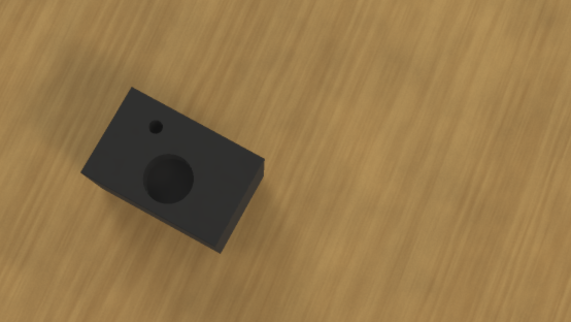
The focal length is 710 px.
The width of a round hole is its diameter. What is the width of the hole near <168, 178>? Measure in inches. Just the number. 1.0
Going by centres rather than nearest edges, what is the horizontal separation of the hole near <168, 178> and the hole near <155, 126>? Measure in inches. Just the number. 1.1
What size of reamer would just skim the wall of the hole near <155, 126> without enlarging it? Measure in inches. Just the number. 0.3
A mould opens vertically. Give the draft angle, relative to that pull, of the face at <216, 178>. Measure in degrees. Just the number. 90
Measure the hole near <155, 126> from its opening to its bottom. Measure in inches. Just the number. 0.5
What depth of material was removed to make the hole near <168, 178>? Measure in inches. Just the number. 0.5
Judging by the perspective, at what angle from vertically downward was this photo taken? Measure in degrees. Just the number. 11
